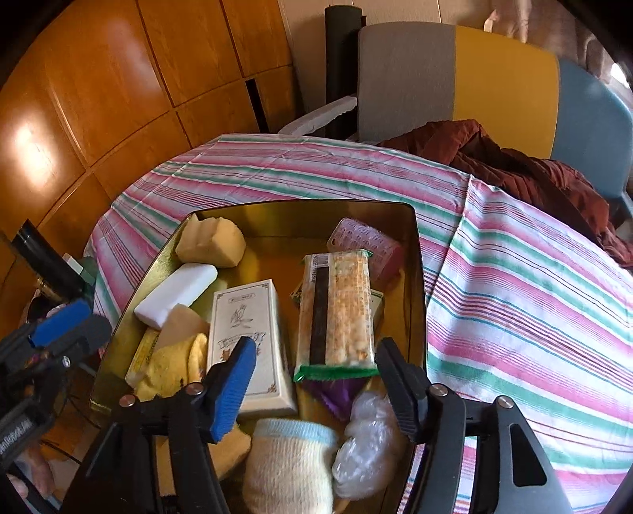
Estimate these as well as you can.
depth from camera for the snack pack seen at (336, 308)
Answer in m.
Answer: 0.162 metres
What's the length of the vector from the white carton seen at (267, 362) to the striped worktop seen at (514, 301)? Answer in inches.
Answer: 9.4 inches
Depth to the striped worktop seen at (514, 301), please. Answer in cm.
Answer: 18.6 centimetres
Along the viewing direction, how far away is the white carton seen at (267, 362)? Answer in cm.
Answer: 14.4 centimetres
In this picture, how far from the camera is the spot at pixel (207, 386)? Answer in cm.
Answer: 7.5 centimetres
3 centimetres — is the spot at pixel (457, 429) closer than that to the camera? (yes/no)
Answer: No
